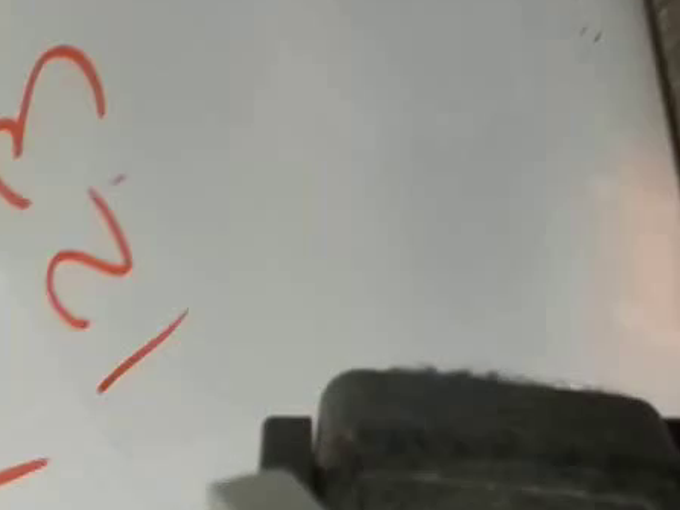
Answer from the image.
1. what depth is pixel (113, 224) at
Approximately 0.370 m
2. Guess how far the whiteboard seen at (355, 154) is from the lens.
Approximately 0.403 m
3. Looking at this photo, what's the depth of pixel (227, 92)?
Approximately 0.374 m
4. Any idea how far pixel (568, 186) is from the whiteboard seen at (355, 154)?
Approximately 0.099 m
